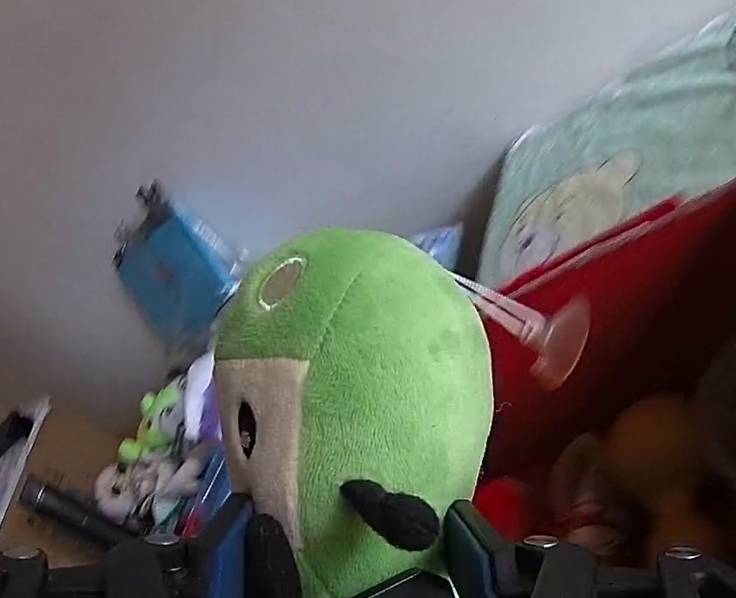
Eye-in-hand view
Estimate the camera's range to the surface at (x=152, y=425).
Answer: About 40.2 in
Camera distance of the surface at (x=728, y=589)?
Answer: About 2.9 in
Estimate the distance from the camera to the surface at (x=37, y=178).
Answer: About 37.6 in
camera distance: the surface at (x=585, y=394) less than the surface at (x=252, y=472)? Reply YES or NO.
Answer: NO
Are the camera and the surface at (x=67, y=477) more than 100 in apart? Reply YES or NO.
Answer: NO
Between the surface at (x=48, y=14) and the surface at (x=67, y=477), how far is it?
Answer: About 33.0 in
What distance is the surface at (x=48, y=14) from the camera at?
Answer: About 27.9 in
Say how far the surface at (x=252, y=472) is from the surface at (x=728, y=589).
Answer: About 3.9 in
